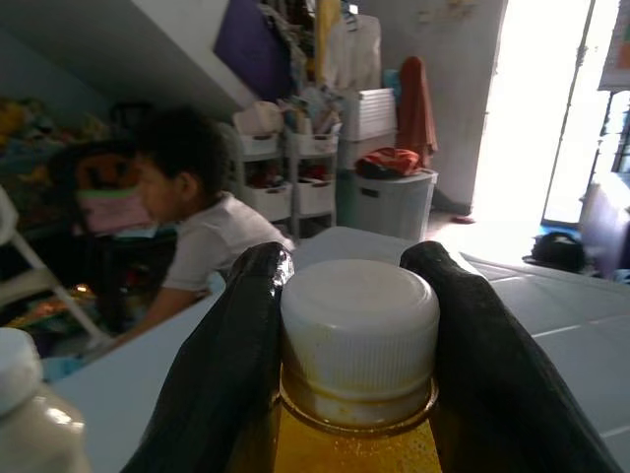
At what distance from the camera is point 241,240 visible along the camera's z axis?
2.816ft

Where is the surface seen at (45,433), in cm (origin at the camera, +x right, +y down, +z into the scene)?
(-10.3, 7.7, 15.4)

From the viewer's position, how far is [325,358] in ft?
0.21

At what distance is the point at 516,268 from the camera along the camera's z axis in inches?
21.52

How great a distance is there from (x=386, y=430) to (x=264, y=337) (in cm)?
2.6

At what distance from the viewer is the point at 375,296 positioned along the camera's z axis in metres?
0.07

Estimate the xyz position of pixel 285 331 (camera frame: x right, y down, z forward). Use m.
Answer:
(-0.005, 0.017, 0.068)

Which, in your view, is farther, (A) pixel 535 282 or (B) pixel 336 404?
(A) pixel 535 282

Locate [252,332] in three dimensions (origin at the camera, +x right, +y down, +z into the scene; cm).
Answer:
(-1.0, 1.5, 6.2)

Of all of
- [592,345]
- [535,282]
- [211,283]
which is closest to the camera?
[592,345]

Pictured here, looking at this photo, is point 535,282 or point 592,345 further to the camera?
point 535,282

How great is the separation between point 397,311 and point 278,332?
0.065 ft

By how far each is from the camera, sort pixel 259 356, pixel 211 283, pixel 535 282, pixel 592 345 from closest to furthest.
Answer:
pixel 259 356 < pixel 592 345 < pixel 535 282 < pixel 211 283

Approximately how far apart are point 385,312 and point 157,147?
83.6 cm

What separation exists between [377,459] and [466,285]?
0.112ft

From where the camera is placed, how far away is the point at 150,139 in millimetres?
812

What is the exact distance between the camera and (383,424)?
6.6 centimetres

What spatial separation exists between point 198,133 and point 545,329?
0.71 meters

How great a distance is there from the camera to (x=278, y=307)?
2.78 inches

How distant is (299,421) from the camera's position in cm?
6.7

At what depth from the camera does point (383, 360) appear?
0.204 ft

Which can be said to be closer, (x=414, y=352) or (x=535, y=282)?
(x=414, y=352)

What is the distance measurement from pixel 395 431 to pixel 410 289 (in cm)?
2.4
